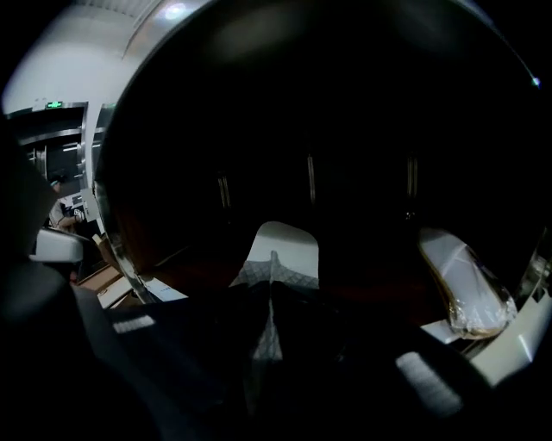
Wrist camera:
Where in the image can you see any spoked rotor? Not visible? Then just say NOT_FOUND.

NOT_FOUND

How do the surface at (220, 188) and the white slipper at (279, 247) compare, which is closer to the camera? Not visible? Then just say NOT_FOUND.

the white slipper at (279, 247)

Is the camera closer to the surface at (221, 178) than to the surface at (258, 238)?

no

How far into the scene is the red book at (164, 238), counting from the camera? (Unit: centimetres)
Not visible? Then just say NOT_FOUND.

NOT_FOUND

